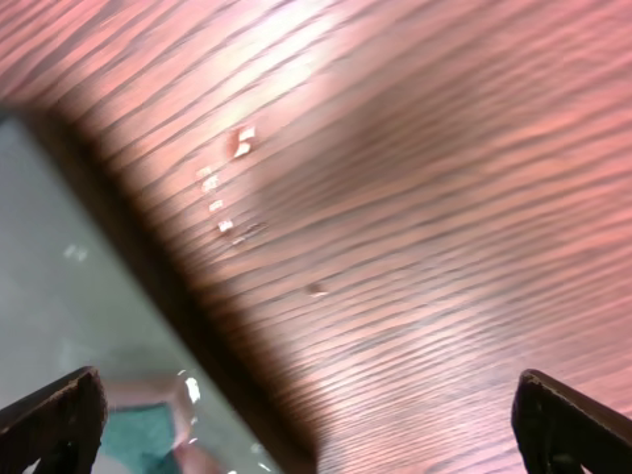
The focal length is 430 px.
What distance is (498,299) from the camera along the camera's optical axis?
0.684 ft

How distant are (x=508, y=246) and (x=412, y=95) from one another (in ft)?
0.271

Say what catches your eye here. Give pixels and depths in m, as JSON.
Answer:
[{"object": "sponge", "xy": [146, 441], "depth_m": 0.212}]

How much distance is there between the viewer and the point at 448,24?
16.8 cm

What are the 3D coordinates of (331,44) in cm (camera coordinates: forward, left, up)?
(17.3, -0.6, 7.8)

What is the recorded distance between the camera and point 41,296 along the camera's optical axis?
0.718ft

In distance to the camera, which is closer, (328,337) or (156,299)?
(156,299)

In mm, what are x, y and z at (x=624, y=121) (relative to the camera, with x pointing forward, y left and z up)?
(177, -127, 48)

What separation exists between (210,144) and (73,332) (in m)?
0.130

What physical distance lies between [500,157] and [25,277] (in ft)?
0.779

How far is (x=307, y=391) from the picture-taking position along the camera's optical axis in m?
0.234

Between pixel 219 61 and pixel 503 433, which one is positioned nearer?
pixel 219 61

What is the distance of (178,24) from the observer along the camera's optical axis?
173 millimetres

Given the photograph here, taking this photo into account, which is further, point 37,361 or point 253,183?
point 37,361

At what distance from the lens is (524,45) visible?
169mm

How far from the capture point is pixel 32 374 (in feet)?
0.776

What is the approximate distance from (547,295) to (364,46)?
0.470 ft

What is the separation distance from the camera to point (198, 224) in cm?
20.3
